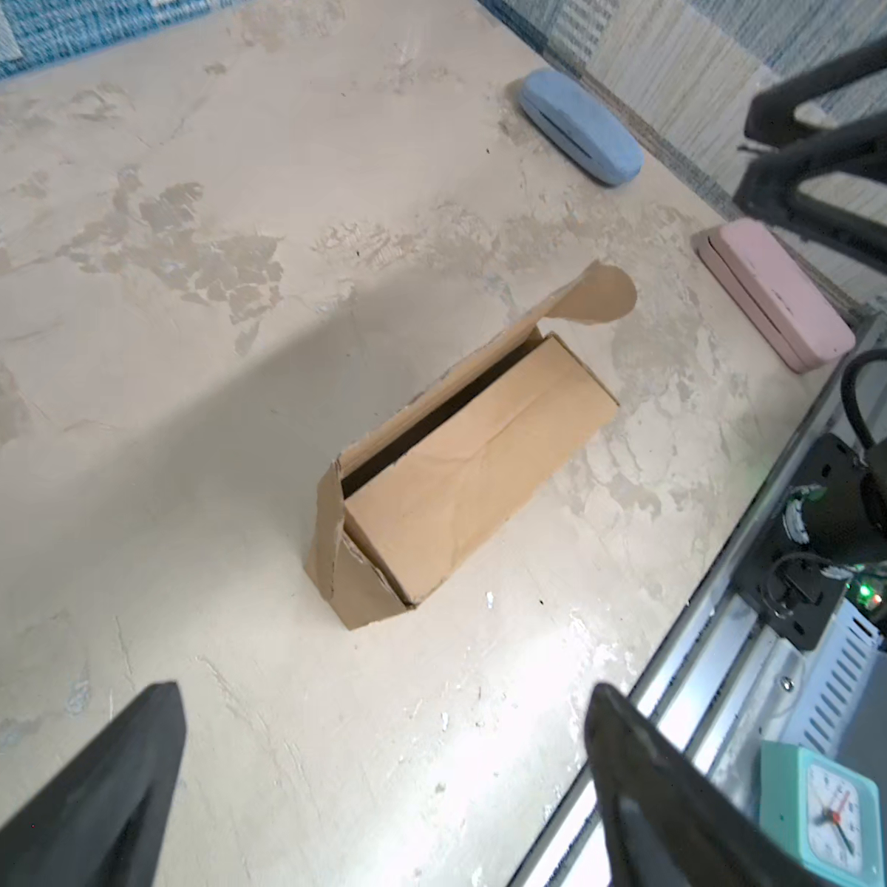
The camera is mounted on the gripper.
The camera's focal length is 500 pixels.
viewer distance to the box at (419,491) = 21.3 centimetres
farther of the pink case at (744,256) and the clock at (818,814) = The pink case
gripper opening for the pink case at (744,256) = 7.3 centimetres
